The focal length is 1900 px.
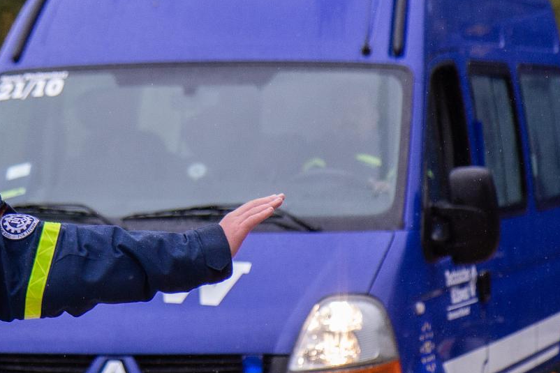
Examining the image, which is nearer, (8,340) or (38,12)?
(8,340)

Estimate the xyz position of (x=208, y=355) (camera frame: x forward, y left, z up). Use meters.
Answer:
(6.45, 0.24, -0.58)

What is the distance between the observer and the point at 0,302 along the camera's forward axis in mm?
3382

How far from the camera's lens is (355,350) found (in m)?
6.50

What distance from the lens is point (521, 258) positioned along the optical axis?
8.59m

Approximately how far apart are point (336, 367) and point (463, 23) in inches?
89.0

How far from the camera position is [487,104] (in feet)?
27.3

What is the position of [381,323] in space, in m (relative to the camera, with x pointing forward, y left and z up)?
(6.56, -0.35, -0.47)

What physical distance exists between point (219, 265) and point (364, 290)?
3197 mm

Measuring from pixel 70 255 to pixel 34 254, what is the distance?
0.06 meters

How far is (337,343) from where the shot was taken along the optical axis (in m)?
6.49

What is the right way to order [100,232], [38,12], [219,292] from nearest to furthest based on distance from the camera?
[100,232] < [219,292] < [38,12]

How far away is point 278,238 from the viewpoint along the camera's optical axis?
6794 mm

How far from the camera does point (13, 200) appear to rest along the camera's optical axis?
7.27 meters

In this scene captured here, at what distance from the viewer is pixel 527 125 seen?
9095 millimetres

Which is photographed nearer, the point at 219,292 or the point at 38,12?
the point at 219,292

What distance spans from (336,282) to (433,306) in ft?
2.06

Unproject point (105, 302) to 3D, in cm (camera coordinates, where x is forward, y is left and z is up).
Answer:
(343, 32, -21)

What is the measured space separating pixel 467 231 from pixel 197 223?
99 centimetres

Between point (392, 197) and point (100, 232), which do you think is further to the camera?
point (392, 197)

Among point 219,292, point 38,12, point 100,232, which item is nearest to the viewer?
point 100,232

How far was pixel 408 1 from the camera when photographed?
25.0 ft

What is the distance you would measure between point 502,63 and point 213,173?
2116mm
